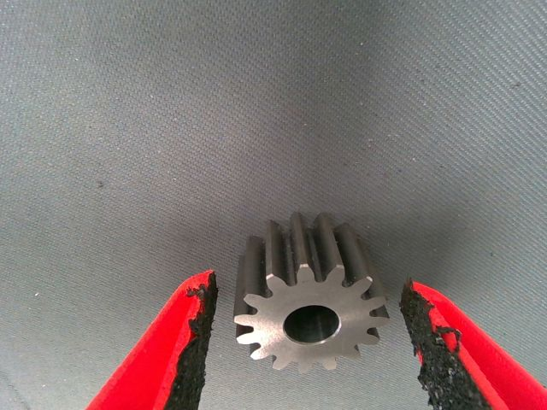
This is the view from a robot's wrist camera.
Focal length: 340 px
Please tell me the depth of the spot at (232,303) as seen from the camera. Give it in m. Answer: 0.121
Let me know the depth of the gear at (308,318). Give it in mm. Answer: 95
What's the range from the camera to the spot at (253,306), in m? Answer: 0.082
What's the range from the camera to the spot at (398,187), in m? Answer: 0.100
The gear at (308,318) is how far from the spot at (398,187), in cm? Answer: 4.7
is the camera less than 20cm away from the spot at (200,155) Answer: Yep.
